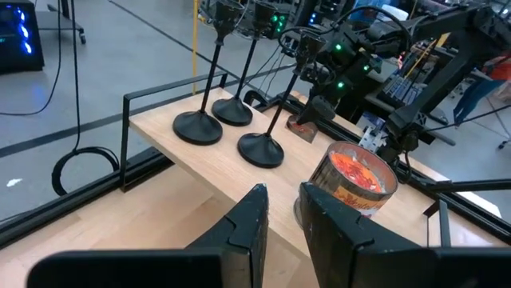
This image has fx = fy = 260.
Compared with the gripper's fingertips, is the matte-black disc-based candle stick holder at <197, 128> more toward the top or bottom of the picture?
top
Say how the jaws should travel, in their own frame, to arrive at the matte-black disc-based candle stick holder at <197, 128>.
left: 9 centimeters; down: 4 centimeters; forward: 23 centimeters
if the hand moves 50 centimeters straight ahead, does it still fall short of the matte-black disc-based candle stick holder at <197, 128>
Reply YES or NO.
NO
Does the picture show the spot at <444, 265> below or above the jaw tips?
below
